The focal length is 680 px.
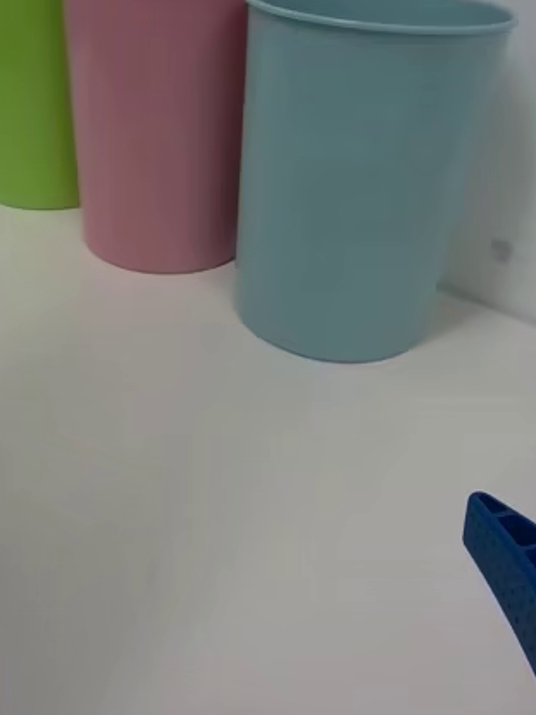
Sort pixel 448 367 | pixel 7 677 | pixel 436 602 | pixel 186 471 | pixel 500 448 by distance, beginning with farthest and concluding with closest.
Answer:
pixel 448 367, pixel 500 448, pixel 186 471, pixel 436 602, pixel 7 677

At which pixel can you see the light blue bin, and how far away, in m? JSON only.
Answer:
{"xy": [364, 180], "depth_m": 0.401}

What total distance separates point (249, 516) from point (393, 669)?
0.102 meters

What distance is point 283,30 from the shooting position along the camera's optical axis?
14.53 inches

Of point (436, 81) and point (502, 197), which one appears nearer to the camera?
point (436, 81)

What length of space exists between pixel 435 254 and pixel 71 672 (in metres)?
0.329

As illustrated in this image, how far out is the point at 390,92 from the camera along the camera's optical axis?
366mm

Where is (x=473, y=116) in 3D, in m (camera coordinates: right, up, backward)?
(0.119, 0.141, -0.399)

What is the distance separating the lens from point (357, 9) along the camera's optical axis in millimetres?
477

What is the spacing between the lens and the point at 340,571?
1.129 feet

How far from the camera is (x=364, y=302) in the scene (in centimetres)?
45.5

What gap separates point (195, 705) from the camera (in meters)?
0.283

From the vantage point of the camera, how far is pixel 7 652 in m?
0.289

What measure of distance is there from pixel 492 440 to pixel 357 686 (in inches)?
7.54

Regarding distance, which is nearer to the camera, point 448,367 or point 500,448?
point 500,448

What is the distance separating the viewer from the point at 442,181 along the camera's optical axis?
417mm

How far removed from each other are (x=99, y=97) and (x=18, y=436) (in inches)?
10.01

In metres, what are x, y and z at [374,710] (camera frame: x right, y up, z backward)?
(0.044, -0.147, -0.291)
